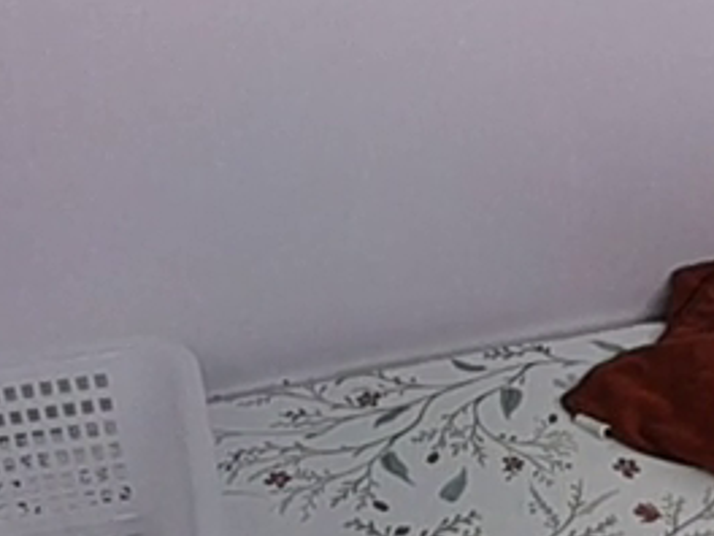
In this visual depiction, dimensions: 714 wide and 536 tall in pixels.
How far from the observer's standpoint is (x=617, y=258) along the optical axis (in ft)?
2.201

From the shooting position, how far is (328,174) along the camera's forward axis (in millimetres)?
580

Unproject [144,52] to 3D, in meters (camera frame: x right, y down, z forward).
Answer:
(-0.122, -0.123, 0.512)

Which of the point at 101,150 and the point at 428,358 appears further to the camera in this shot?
the point at 428,358

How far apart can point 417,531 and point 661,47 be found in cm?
35.6

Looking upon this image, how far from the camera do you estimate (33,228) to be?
54.5 cm

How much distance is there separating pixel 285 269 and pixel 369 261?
5.7cm

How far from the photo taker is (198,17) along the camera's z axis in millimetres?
511

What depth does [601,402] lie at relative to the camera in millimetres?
579

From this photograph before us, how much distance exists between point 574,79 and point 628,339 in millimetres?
197

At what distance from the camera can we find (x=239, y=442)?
1.875 ft

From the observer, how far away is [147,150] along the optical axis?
1.774 feet

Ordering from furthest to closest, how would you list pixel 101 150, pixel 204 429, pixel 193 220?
pixel 193 220
pixel 101 150
pixel 204 429

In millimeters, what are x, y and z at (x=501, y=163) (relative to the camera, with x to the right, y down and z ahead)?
(95, -70, 608)

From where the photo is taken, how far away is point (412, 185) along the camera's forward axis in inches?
23.54

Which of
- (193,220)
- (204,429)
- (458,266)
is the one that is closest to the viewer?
(204,429)

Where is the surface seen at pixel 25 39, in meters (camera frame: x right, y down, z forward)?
(-0.186, -0.130, 0.489)

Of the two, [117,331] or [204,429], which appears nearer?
[204,429]

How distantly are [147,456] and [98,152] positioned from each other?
17.9 centimetres

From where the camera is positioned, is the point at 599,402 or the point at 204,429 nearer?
the point at 204,429

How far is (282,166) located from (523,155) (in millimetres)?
161

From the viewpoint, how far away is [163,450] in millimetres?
478

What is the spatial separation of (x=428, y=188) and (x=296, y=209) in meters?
0.088
